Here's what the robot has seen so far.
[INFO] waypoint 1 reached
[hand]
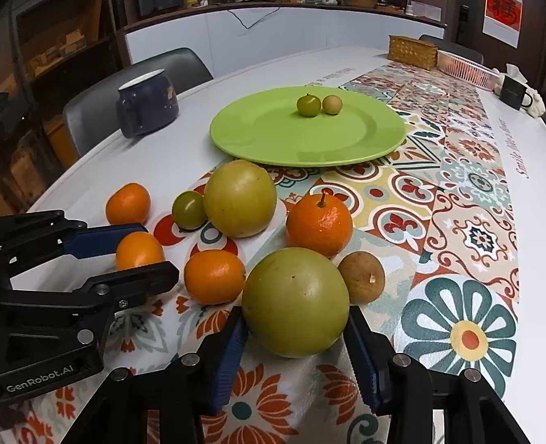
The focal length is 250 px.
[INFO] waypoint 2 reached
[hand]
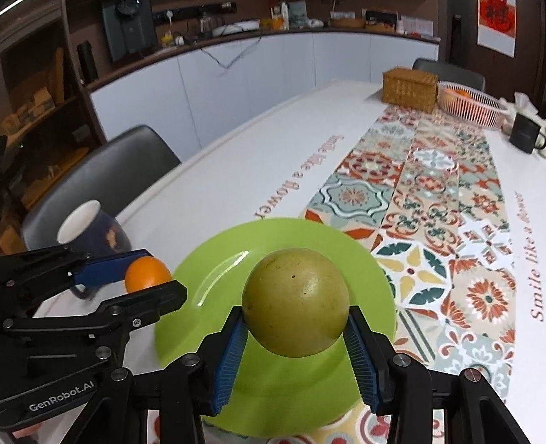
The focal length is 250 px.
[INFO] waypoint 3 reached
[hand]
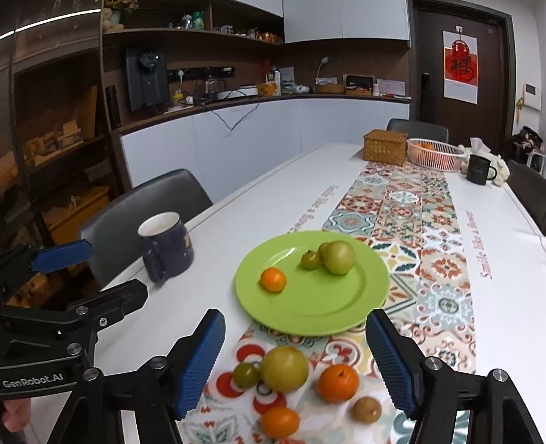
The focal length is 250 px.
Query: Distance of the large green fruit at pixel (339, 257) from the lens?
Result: about 34.3 cm
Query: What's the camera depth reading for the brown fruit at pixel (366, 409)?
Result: about 16.8 cm
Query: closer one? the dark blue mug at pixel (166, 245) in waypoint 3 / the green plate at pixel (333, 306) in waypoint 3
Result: the green plate
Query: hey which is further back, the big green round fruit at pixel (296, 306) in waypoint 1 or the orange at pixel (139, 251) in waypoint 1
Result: the orange
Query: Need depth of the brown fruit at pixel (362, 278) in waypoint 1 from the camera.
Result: about 12.0 cm
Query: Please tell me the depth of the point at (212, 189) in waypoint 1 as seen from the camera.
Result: about 15.7 cm
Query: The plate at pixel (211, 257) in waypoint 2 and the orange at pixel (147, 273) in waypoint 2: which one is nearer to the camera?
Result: the orange
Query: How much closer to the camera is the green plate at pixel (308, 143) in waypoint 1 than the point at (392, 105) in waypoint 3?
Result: 137.9 cm
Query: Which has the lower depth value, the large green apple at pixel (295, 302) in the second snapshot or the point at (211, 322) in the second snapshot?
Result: the large green apple at pixel (295, 302) in the second snapshot
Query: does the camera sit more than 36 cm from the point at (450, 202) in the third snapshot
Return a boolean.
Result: true
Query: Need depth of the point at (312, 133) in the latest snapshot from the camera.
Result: about 207.0 cm
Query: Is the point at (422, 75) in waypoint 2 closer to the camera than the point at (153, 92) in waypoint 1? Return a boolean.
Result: false
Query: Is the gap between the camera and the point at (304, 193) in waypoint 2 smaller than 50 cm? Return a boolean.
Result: true
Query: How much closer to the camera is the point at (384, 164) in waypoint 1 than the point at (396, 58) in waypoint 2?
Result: 106.3 cm
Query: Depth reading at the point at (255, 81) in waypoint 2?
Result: about 122.9 cm
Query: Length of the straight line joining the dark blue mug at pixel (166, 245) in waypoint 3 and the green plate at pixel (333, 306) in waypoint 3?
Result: about 26.9 cm
